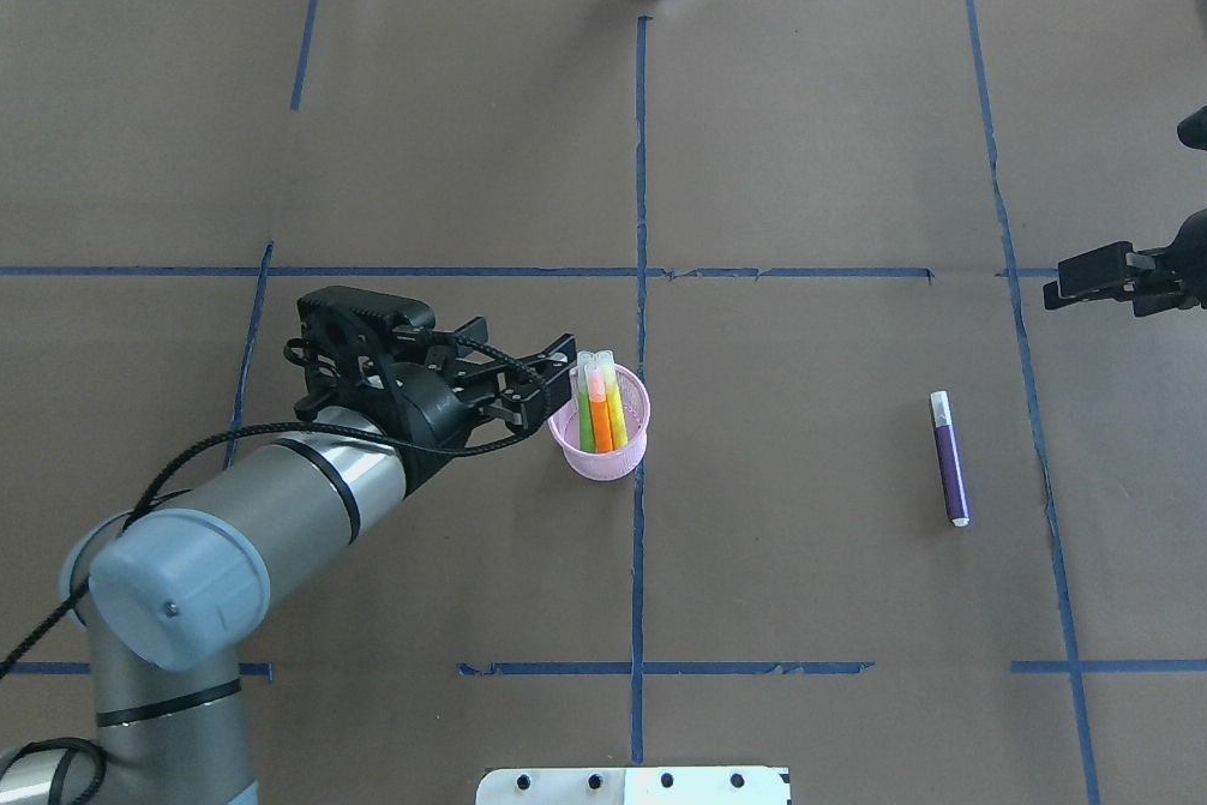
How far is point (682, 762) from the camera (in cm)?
72.9
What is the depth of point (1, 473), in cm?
81.8
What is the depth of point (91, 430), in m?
0.827
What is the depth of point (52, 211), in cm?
92.1
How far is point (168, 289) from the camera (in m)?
0.890
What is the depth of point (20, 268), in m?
0.893
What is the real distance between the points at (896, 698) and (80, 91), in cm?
110.3
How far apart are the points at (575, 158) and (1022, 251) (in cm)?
50.2
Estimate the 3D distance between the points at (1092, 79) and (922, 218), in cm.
28.9
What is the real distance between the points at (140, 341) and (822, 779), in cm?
78.8
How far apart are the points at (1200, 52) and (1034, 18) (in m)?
0.202
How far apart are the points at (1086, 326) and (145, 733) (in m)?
0.880
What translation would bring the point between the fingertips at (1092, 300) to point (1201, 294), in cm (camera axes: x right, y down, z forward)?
1.0, 0.7, -12.6
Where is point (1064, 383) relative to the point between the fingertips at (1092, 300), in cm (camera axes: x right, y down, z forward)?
5.1, 7.1, 15.4
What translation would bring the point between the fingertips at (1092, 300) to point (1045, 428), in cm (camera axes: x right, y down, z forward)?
2.3, 11.7, 13.6
